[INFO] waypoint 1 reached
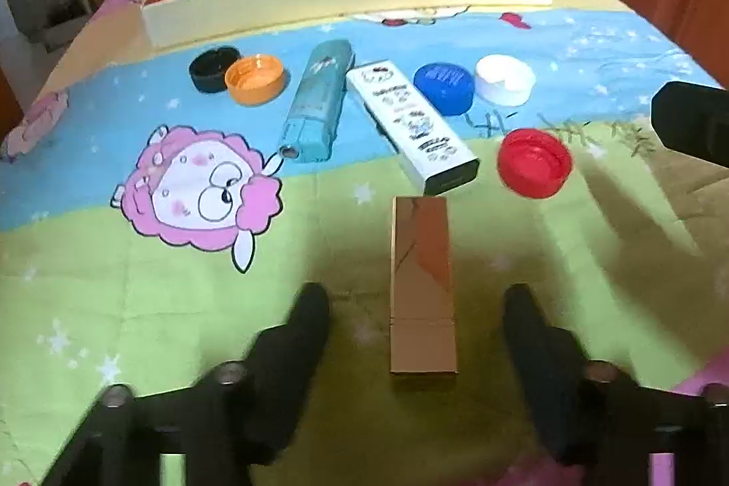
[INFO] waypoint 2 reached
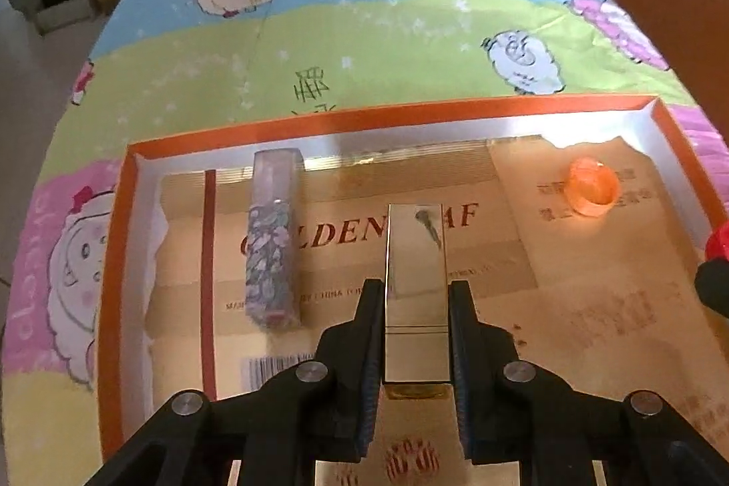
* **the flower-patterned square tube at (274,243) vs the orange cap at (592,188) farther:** The orange cap.
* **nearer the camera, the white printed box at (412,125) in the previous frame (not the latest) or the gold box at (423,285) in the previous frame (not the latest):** The gold box.
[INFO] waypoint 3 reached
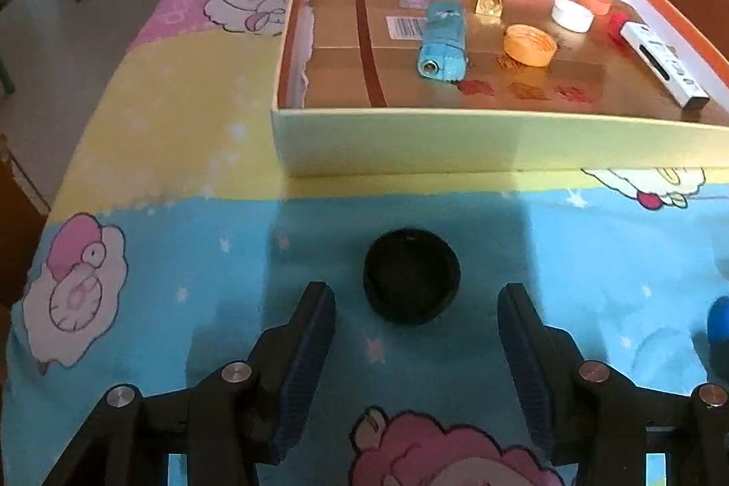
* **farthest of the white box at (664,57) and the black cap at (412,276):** The white box.
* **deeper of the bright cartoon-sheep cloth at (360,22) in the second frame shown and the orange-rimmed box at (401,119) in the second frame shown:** The bright cartoon-sheep cloth.
